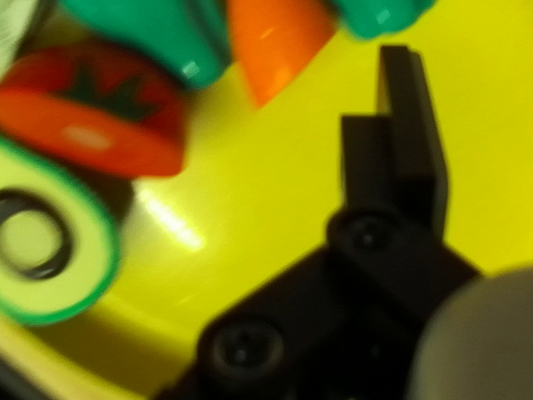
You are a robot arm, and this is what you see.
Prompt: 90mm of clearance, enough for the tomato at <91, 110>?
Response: yes

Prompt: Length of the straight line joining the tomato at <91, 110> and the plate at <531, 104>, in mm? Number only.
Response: 149

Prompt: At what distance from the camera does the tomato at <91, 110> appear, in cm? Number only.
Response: 22.0

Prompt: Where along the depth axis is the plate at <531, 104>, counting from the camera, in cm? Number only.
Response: 27.7

